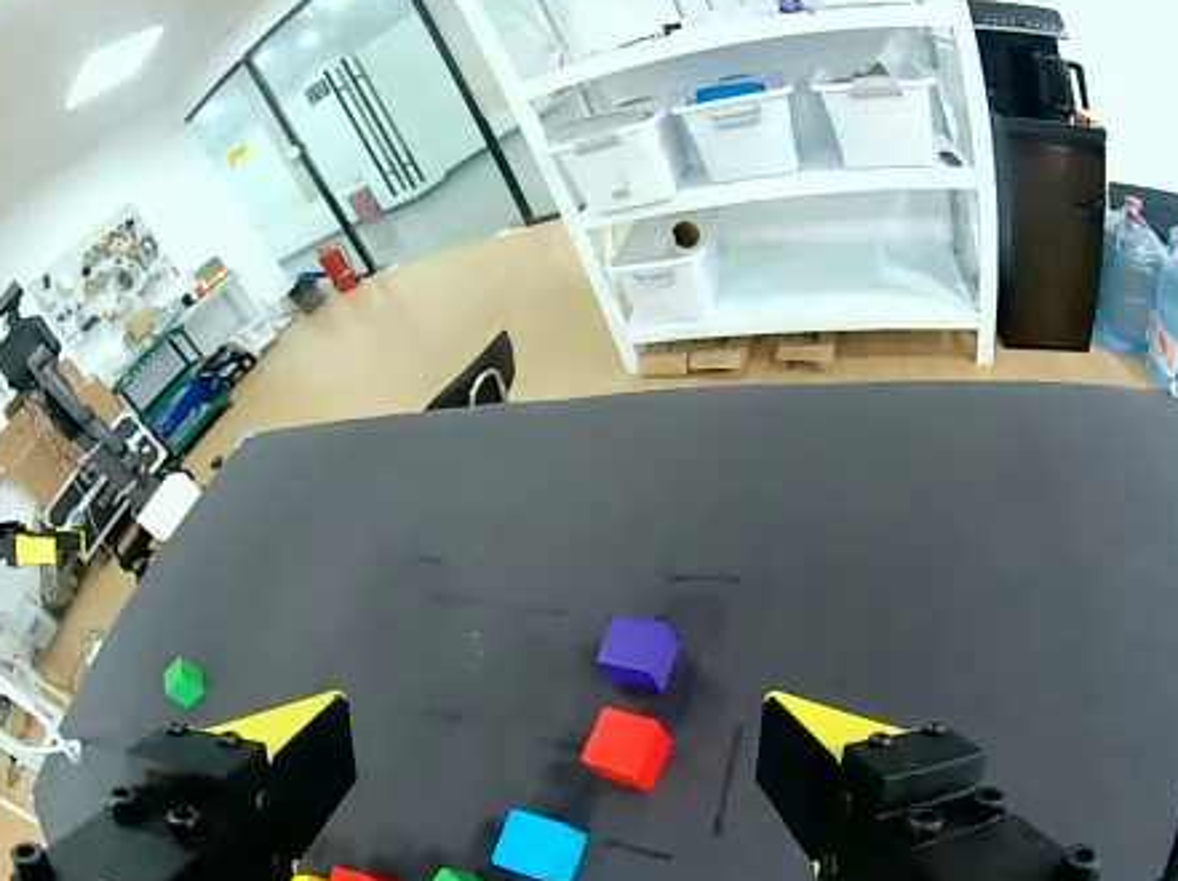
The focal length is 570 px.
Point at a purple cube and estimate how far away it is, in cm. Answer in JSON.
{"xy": [639, 655], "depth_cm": 27.6}
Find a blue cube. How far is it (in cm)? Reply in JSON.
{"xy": [543, 850], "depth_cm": 22.2}
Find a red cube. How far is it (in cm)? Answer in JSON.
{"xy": [626, 748], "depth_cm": 24.3}
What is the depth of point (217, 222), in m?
3.46
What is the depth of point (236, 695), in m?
0.41
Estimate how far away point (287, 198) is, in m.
3.46
